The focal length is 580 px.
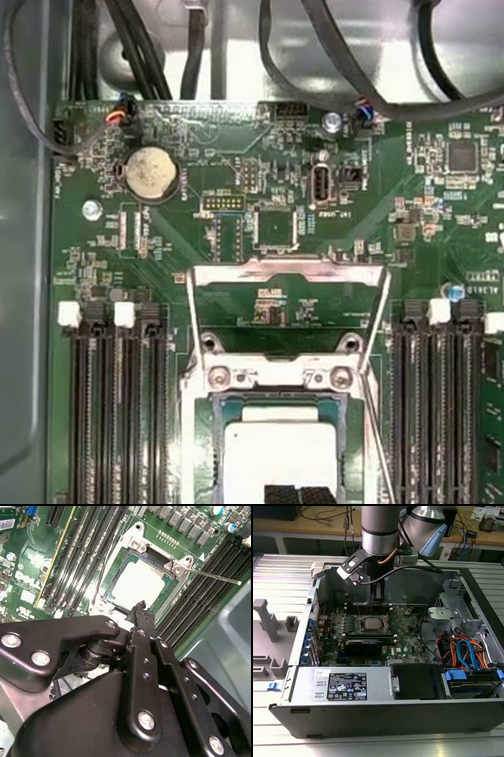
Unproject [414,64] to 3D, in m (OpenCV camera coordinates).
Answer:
(0.069, -0.079, 0.244)

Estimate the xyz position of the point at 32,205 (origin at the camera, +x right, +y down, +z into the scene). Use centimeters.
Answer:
(-8.3, -1.7, 21.6)

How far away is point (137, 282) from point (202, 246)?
0.096ft

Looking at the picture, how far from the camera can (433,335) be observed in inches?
8.52

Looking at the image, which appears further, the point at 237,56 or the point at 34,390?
the point at 237,56

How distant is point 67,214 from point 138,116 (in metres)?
0.048

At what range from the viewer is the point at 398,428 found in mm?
218

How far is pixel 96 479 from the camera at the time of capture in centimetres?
21.7

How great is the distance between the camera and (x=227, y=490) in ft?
0.696

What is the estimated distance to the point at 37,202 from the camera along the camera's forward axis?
8.69 inches

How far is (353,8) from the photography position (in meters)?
0.247

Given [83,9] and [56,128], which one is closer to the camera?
[56,128]

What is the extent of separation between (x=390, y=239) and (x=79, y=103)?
0.135 m

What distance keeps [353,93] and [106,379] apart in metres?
0.154

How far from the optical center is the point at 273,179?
0.748 feet

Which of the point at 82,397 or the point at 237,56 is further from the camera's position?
the point at 237,56

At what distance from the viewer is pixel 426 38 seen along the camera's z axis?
0.234m

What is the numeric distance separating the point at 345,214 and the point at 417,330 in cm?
5.3

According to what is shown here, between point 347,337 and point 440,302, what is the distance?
0.038 metres

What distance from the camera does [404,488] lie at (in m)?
0.217

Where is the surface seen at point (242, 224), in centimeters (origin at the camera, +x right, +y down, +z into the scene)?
(-0.4, -1.1, 22.7)
